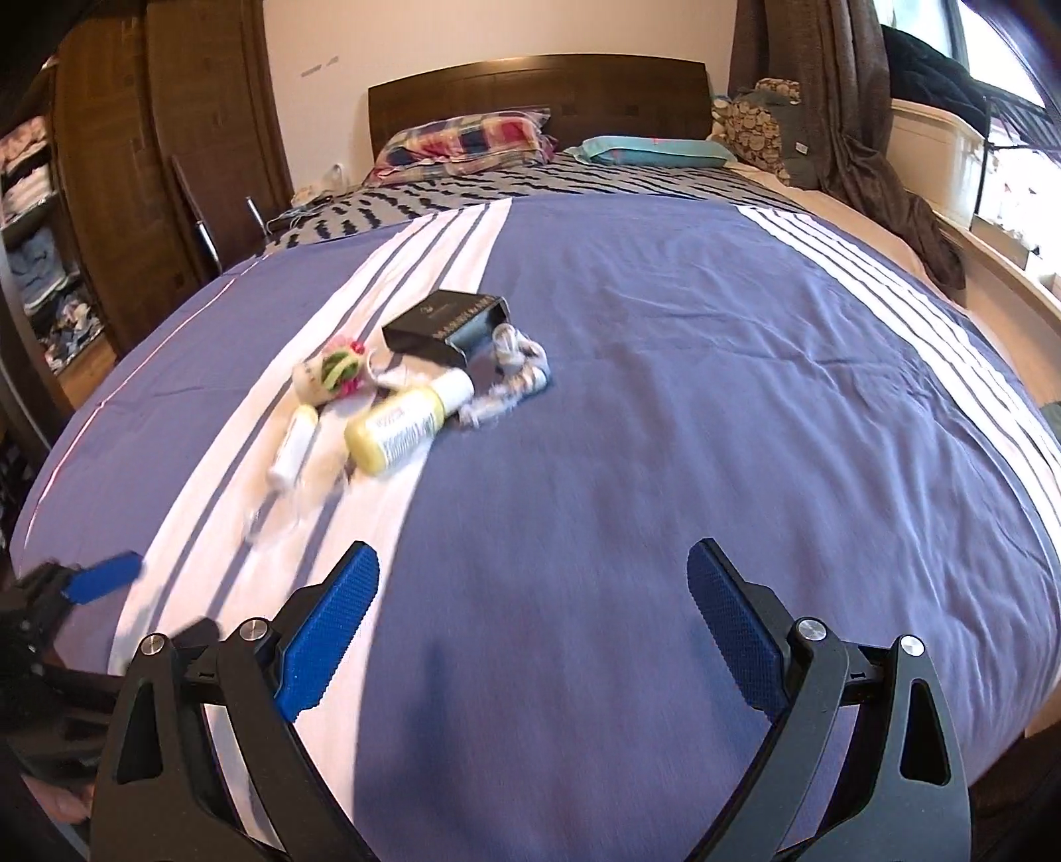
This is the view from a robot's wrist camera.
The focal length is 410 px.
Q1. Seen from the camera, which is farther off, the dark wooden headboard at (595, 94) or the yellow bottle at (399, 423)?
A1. the dark wooden headboard

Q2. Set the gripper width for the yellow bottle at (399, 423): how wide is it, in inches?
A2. 1.2 in

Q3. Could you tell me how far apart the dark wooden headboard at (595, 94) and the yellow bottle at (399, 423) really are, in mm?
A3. 1757 mm

